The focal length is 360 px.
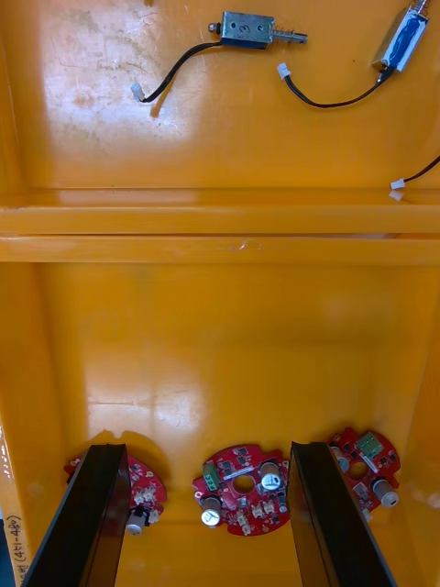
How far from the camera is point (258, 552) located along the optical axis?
0.323 meters

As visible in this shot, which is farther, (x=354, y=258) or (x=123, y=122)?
(x=123, y=122)

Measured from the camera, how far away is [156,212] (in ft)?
0.616

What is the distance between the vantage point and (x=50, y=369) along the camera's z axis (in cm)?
28.6

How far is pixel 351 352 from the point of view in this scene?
282 millimetres

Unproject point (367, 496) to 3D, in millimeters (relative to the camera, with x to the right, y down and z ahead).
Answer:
(139, 189, 317)

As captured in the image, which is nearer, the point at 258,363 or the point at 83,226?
the point at 83,226

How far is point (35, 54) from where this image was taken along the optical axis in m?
0.221

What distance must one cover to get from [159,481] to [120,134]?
278 millimetres

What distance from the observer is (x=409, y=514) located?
317 millimetres

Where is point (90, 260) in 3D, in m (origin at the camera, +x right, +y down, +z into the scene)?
(-0.066, -0.013, 0.196)

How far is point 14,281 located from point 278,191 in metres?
0.187

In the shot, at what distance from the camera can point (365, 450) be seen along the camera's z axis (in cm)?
30.1

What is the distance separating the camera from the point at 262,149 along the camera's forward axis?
0.780ft

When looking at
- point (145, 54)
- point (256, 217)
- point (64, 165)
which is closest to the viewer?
point (256, 217)

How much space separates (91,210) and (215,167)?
9.4 cm

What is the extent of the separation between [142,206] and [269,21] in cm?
13.1

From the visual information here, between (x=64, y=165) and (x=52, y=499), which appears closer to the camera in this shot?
(x=64, y=165)

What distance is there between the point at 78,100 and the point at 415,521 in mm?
425

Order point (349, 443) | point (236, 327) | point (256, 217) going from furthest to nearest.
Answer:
point (349, 443) > point (236, 327) > point (256, 217)

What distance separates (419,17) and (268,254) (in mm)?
161

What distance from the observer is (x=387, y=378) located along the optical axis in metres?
0.290

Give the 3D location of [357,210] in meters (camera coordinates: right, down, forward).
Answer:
(0.076, -0.039, 0.186)
